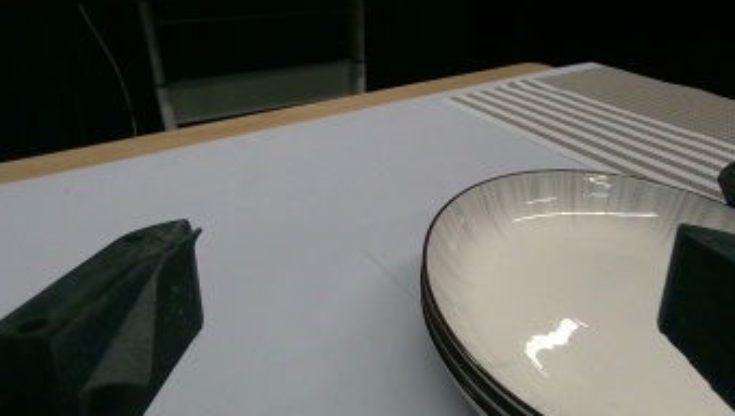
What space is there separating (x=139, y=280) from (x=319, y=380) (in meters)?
0.147

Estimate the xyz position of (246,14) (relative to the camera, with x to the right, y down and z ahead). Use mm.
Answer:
(-406, -649, 1594)

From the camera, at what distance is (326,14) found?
5.698 ft

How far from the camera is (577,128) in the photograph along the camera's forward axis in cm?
44.9

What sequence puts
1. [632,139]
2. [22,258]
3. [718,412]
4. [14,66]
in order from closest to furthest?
[718,412] < [22,258] < [632,139] < [14,66]

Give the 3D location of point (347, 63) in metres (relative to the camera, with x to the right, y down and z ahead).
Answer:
(-0.075, -0.565, 1.859)

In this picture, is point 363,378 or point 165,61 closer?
point 363,378

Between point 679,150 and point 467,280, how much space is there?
11.82 inches

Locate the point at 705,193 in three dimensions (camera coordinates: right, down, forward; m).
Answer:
(0.253, -0.010, 0.342)

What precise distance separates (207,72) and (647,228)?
1.595m

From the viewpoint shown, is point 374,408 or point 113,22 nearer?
point 374,408

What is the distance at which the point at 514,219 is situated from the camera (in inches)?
10.33

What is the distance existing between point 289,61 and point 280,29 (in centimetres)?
11.6

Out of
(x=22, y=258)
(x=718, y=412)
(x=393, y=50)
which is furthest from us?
(x=393, y=50)

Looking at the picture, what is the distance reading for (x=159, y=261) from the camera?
0.253 ft

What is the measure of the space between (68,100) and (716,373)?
171.2 cm

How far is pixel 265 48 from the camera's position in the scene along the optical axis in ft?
5.499

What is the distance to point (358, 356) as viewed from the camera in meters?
0.215

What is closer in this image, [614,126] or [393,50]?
[614,126]

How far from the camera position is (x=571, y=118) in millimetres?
474

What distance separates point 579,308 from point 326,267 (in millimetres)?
137

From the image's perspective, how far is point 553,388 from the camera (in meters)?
0.186

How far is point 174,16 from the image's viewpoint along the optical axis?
4.877 feet
